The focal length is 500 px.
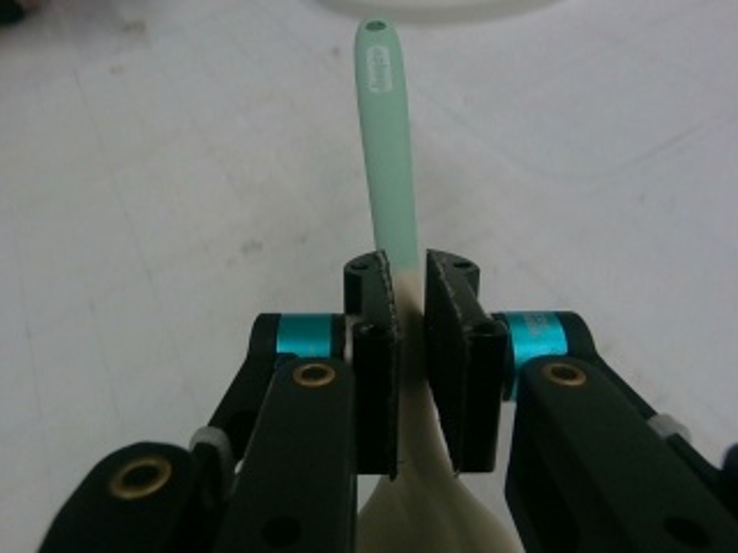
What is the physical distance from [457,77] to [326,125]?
0.072m

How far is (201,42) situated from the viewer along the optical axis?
0.310 metres

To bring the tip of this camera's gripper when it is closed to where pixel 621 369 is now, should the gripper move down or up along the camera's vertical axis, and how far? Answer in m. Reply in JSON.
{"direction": "down", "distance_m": 0.021}

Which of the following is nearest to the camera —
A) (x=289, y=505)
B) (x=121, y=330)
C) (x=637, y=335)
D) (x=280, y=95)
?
(x=289, y=505)

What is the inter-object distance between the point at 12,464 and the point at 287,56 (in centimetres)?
23.8

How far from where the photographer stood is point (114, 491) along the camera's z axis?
5.1 cm

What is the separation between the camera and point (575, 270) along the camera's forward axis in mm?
172

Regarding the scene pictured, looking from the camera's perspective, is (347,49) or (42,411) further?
(347,49)

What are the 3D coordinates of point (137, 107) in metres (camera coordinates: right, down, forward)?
(-0.128, -0.094, 0.272)

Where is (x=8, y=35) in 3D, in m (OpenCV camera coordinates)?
(-0.263, -0.176, 0.355)

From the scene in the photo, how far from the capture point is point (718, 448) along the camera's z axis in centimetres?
13.3

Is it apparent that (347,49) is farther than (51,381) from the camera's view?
Yes

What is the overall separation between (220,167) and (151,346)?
95mm

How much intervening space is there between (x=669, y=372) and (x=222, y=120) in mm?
222

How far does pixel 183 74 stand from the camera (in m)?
0.288

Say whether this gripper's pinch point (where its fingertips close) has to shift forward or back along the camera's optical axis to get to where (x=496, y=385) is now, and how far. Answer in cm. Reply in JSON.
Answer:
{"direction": "back", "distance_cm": 3.4}

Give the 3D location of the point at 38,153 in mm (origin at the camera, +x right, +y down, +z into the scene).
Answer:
(-174, -65, 256)

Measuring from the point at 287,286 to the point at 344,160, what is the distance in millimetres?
71

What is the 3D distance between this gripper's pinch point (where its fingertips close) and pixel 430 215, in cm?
9.1

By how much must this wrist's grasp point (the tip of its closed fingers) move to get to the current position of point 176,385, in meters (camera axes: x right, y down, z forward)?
(-0.069, 0.030, 0.050)

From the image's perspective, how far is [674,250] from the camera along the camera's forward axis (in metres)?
0.173

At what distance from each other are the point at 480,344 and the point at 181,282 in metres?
0.144

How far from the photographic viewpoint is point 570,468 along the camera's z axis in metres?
0.057

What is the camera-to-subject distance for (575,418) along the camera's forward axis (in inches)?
2.41

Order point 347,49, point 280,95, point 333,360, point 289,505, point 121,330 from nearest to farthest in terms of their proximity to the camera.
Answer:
1. point 289,505
2. point 333,360
3. point 121,330
4. point 280,95
5. point 347,49

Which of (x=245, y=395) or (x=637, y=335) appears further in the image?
(x=637, y=335)

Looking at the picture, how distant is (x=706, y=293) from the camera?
16.1 cm
